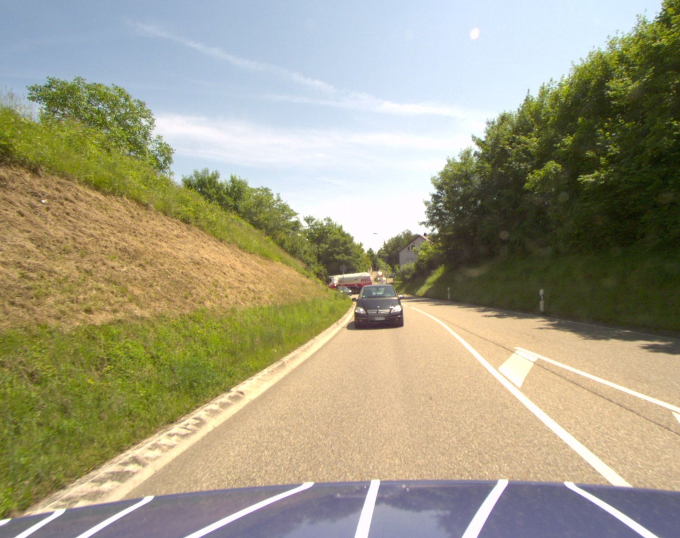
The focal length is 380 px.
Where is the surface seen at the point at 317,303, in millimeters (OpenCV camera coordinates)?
(-1062, 1865, 20040)

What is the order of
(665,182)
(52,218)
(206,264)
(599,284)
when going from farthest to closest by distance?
1. (599,284)
2. (665,182)
3. (206,264)
4. (52,218)

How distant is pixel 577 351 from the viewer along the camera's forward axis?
779 centimetres

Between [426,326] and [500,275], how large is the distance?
1343cm

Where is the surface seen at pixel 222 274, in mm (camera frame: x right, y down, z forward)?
(-3604, 192, 12326)

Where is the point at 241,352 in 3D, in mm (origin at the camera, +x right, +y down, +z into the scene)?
(-1737, 1523, 6941)

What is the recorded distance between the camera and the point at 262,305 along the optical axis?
12875 mm

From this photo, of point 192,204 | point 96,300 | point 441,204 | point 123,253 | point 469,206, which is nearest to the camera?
point 96,300

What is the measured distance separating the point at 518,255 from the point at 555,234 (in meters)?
3.74

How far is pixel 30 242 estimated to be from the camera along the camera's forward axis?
6189mm

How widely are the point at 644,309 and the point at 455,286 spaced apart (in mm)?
22050

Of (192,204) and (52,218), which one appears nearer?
(52,218)

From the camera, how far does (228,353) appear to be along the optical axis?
621cm

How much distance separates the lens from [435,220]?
126 ft

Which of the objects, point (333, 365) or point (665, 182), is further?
point (665, 182)

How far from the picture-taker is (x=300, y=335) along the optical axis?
35.4 feet

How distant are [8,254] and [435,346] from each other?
8.31m

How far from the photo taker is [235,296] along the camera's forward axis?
1142 centimetres

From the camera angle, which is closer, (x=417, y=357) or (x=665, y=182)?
(x=417, y=357)

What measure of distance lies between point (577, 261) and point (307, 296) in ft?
46.0

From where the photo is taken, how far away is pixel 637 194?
511 inches

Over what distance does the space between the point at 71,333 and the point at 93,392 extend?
3.27 ft

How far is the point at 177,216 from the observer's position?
1376 cm
